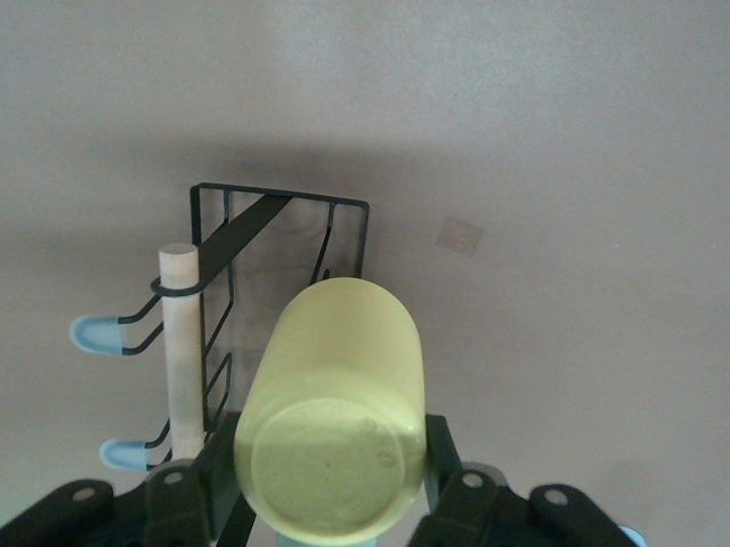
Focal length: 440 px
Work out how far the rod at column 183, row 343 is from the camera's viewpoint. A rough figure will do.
18 centimetres
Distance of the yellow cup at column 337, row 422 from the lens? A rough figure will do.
12 centimetres
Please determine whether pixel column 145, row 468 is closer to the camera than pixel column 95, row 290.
yes
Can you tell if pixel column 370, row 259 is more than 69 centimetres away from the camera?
no
